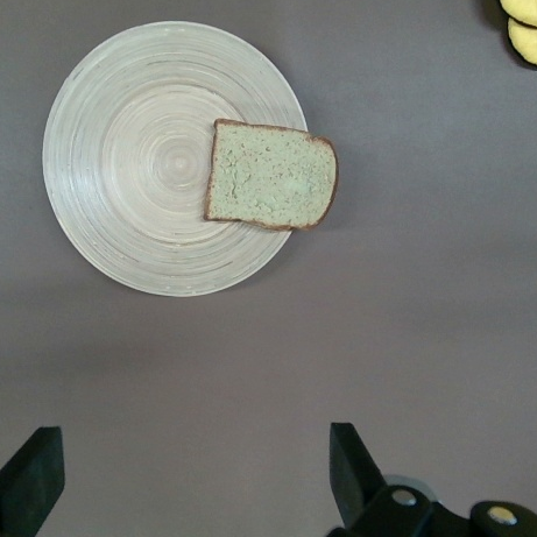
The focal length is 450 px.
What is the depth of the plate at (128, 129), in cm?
50.7
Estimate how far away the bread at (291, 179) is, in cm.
50.3
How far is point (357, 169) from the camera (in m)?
0.543
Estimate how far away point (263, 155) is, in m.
0.496
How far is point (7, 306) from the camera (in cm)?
57.2
